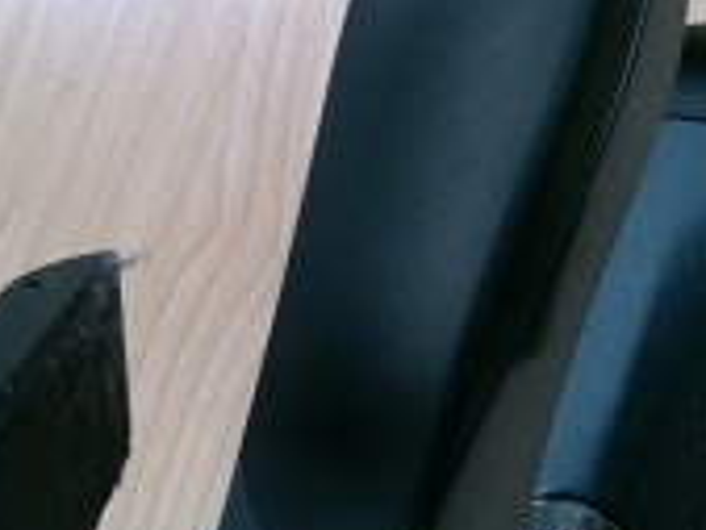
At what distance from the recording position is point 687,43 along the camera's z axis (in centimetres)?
17.9

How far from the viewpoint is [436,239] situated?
3.73 inches

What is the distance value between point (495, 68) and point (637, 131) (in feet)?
0.06

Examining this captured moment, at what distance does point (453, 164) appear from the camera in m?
0.10

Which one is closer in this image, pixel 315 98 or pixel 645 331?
pixel 645 331

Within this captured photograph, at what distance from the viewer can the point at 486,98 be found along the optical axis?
9.4 cm

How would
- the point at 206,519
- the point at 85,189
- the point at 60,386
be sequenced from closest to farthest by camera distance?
the point at 60,386 → the point at 206,519 → the point at 85,189

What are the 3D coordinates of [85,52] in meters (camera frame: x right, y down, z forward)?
(-0.096, -0.077, 0.322)

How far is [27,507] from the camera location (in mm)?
77

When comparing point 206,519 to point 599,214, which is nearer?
point 599,214

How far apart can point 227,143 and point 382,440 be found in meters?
0.18

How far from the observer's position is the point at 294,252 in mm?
106

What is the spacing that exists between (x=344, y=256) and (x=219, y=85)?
187 mm

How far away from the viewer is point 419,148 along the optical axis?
9.7 cm

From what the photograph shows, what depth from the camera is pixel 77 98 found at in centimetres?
31.8

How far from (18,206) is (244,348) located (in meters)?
0.13

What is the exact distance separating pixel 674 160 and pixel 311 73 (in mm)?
115

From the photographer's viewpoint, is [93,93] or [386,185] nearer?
[386,185]

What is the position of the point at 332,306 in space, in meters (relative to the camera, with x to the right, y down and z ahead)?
(-0.002, 0.005, 0.101)

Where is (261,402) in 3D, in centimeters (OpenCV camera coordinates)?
(-1.1, 1.6, 10.6)

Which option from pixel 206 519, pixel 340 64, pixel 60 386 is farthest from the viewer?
pixel 206 519

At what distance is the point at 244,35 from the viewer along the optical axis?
0.900ft

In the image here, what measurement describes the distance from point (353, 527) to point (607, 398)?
0.278 ft
